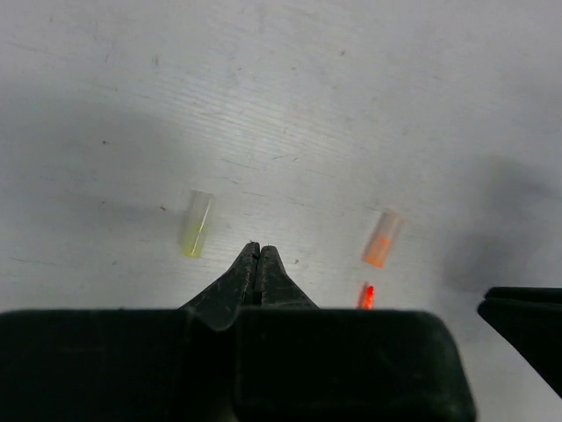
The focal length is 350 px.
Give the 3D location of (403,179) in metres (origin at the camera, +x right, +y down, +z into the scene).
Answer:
(0.093, -0.025, 0.248)

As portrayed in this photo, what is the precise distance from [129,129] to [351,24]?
14.9 centimetres

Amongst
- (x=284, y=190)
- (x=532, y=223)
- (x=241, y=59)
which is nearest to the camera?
(x=241, y=59)

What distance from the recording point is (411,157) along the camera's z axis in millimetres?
246

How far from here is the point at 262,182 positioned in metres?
0.218

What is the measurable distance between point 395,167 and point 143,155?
16.7 centimetres

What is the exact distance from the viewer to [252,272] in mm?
109

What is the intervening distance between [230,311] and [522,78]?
0.296 meters

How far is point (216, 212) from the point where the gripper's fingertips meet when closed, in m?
0.074

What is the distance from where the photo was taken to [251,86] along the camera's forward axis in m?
0.204

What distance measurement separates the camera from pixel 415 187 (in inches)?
9.93

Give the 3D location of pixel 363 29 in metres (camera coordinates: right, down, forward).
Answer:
(0.056, -0.116, 0.215)

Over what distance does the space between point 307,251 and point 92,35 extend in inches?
6.98

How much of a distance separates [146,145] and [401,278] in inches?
8.11

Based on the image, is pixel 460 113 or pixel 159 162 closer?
pixel 159 162

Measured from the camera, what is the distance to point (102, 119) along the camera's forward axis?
185mm

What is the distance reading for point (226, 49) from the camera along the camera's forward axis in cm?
19.6

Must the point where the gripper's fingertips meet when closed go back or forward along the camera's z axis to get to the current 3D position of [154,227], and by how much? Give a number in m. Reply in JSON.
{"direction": "forward", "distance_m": 0.056}

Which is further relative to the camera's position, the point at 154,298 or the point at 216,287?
the point at 154,298

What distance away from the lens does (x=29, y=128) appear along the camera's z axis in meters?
0.177

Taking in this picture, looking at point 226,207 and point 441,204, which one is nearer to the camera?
point 226,207

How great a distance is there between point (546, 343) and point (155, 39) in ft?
0.961

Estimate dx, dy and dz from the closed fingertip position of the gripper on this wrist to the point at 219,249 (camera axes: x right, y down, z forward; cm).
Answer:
(-3.0, 0.5, 7.0)

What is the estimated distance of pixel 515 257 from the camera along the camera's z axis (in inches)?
11.73

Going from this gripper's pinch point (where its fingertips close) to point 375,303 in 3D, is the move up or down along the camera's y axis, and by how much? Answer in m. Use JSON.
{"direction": "down", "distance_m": 0.052}

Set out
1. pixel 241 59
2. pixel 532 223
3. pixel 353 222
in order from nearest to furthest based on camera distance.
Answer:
pixel 241 59 → pixel 353 222 → pixel 532 223

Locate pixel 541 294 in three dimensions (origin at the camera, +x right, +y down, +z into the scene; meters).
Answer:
(0.183, 0.055, 0.234)
